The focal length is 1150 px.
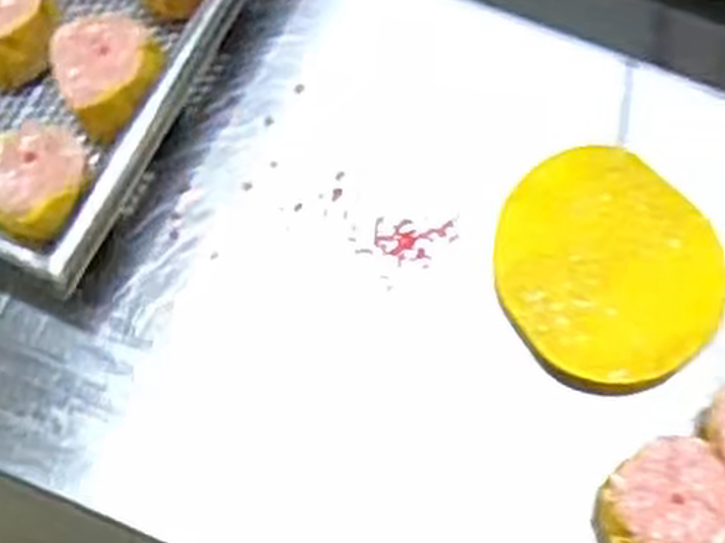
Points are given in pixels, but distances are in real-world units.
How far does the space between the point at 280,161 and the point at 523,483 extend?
0.473ft

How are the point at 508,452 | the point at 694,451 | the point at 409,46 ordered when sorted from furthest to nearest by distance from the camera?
the point at 409,46, the point at 508,452, the point at 694,451

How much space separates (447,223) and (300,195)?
0.05m

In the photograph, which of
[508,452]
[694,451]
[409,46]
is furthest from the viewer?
[409,46]

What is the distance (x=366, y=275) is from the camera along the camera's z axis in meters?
0.40

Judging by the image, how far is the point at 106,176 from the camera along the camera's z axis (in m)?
0.39

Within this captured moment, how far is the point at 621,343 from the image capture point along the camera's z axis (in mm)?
375

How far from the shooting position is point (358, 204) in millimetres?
414

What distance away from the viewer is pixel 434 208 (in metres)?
0.41

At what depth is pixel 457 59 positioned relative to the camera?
1.430 feet

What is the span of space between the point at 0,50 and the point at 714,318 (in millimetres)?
261

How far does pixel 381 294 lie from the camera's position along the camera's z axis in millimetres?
402

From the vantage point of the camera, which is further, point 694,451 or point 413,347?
point 413,347

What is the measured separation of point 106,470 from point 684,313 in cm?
20.0

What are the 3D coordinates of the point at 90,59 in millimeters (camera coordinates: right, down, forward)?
(-93, -73, 394)

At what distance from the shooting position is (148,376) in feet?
1.31

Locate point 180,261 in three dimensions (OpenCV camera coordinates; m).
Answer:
(-0.065, -0.004, 0.410)

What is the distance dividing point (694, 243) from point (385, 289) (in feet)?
0.35

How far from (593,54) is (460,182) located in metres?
0.07

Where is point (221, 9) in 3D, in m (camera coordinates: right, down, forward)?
(-0.050, -0.094, 0.413)

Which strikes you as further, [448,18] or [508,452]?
[448,18]

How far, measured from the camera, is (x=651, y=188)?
39.4 cm

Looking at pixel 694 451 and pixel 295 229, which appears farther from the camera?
pixel 295 229
